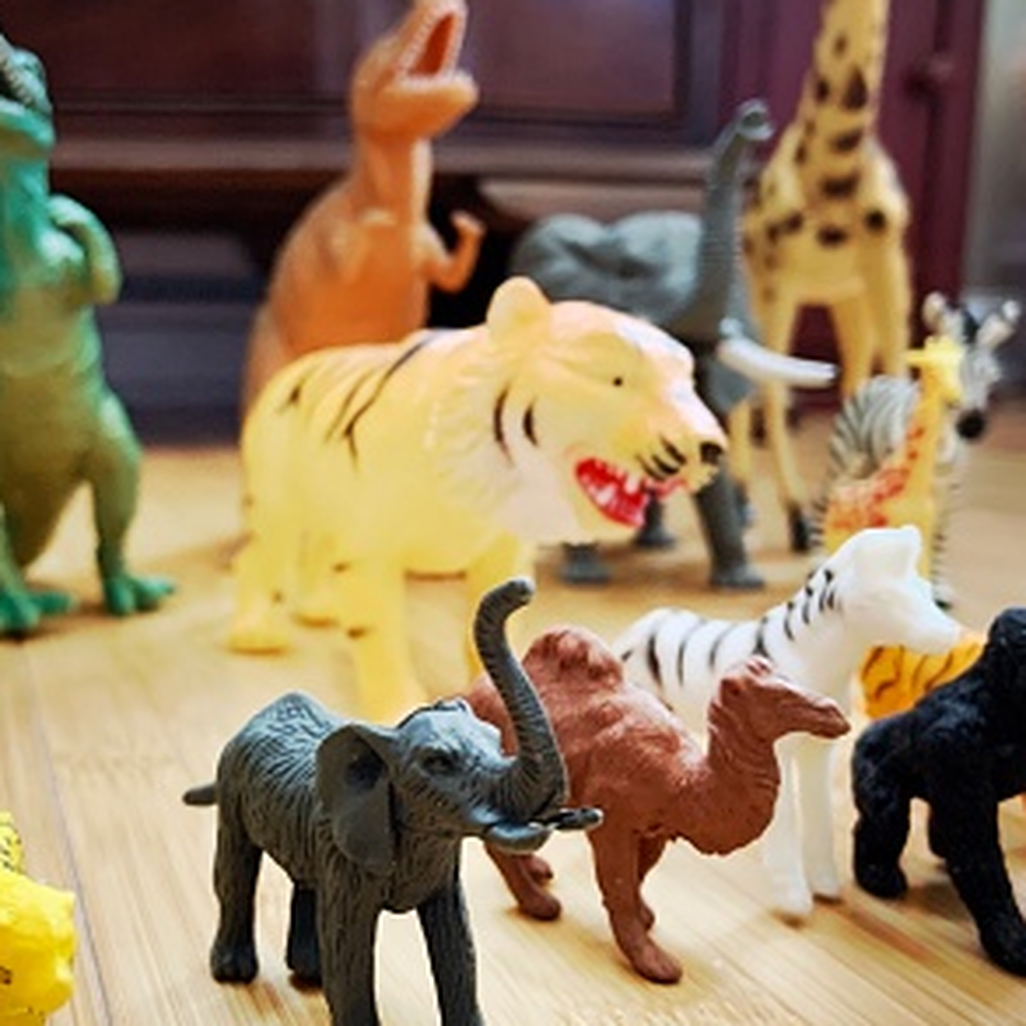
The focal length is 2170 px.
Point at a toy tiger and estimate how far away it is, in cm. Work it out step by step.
Location: (456, 467)
Endpoints: (236, 572), (688, 355)
Size in pixels = sqrt((688 - 236)**2 + (572 - 355)**2) = 501 px
Actual size ~ 8.0 cm
Depth = focal length * actual size / size in pixels = 2170 * 8.0 / 501 = 34.7 cm
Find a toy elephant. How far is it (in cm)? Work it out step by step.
Location: (383, 838)
Endpoints: (250, 978), (530, 586)
Size in pixels = sqrt((530 - 250)**2 + (978 - 586)**2) = 482 px
Actual size ~ 5.6 cm
Depth = focal length * actual size / size in pixels = 2170 * 5.6 / 482 = 25.2 cm
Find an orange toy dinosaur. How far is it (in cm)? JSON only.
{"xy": [376, 204], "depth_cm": 47.6}
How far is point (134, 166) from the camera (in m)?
0.635
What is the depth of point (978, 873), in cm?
28.3
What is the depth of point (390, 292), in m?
0.478
